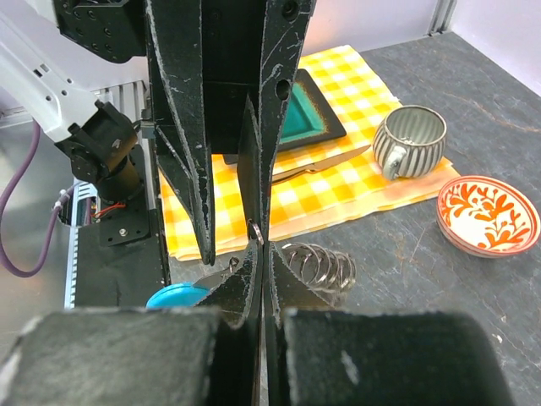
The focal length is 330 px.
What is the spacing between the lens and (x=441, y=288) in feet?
1.322

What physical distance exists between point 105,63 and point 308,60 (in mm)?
424

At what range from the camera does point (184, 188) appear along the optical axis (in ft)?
0.584

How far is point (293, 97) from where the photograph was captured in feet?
2.037

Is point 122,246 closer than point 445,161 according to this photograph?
Yes

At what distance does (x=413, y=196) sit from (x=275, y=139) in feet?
1.266

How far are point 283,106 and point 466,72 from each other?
67.5cm

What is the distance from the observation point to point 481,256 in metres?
0.386

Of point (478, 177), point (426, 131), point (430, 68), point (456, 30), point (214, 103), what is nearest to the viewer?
point (214, 103)

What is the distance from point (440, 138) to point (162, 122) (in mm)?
396

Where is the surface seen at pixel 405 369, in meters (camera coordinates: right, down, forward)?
(0.013, 0.015, 0.031)

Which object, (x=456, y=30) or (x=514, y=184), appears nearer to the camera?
(x=514, y=184)

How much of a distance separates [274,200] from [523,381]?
0.353 meters

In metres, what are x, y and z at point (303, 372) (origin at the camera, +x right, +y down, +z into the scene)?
(0.003, 0.016, 0.031)

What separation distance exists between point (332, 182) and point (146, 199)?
0.287m

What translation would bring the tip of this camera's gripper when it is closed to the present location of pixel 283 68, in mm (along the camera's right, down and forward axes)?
(9, -83, 2)

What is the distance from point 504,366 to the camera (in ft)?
1.144

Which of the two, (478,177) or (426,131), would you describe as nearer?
(478,177)

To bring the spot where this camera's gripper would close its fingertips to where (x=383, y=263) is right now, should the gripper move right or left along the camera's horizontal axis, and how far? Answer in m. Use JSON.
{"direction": "right", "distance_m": 0.150}

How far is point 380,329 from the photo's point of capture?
0.033 meters

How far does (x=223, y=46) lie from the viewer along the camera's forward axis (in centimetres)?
15.8

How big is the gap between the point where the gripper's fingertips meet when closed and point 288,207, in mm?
336

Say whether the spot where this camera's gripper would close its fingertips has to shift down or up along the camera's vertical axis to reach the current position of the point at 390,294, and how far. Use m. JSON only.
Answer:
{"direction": "down", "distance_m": 0.090}

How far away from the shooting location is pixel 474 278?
40.8cm

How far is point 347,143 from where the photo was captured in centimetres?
55.3

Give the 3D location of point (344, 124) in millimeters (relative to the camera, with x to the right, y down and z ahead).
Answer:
(132, -139, 580)

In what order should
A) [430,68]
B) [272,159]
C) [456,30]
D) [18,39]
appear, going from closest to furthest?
[272,159], [18,39], [430,68], [456,30]
